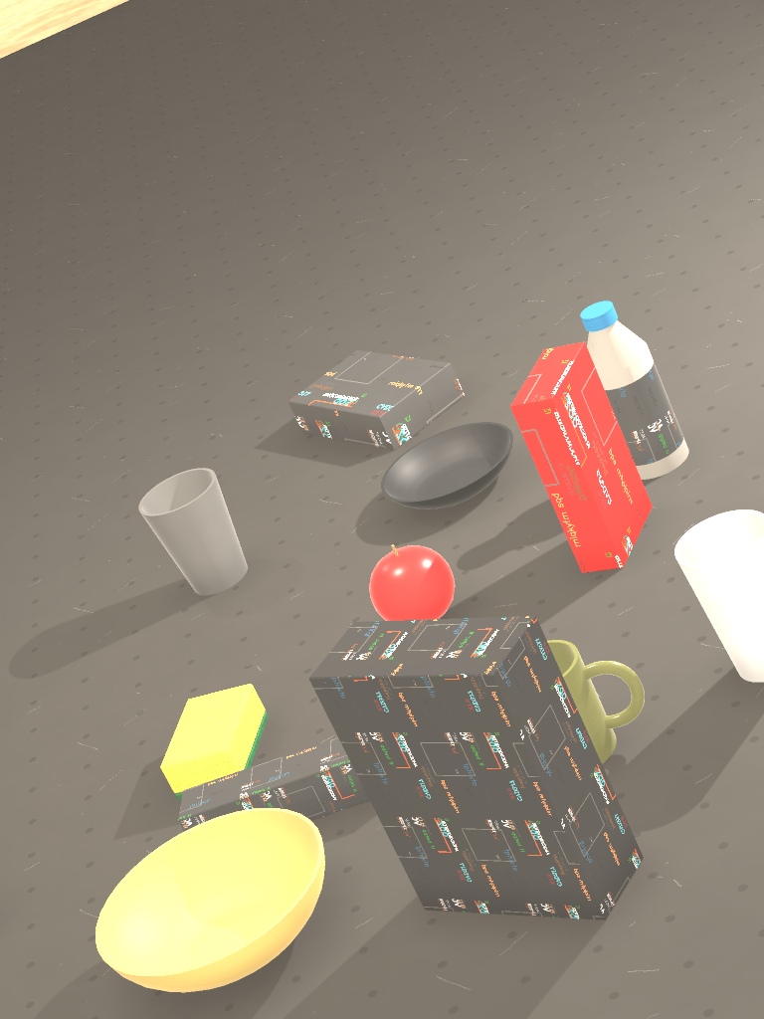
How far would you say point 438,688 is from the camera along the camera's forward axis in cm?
160.0

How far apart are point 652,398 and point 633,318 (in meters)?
0.349

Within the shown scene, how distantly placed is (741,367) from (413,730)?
770mm

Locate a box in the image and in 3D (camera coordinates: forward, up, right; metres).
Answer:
(582, 457), at (2.014, 0.043, 0.165)

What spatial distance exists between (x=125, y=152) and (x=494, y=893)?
7.332 feet

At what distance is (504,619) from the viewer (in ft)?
5.317

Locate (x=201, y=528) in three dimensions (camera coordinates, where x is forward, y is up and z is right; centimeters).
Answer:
(228.0, -1.8, -16.9)

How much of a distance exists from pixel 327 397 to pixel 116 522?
0.854 feet

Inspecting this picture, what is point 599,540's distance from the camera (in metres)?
2.046

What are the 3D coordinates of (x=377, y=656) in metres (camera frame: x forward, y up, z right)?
(1.647, -0.099, -0.003)

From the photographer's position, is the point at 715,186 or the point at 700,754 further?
the point at 715,186

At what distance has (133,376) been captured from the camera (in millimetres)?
2898

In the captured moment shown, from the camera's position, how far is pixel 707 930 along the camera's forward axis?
1606mm

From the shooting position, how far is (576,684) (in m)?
1.793

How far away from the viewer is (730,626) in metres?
1.801

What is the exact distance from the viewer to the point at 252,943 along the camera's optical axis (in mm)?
1709

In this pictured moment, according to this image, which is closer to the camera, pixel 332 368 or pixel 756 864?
pixel 756 864

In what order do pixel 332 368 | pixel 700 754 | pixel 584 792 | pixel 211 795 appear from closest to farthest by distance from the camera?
pixel 584 792
pixel 700 754
pixel 211 795
pixel 332 368
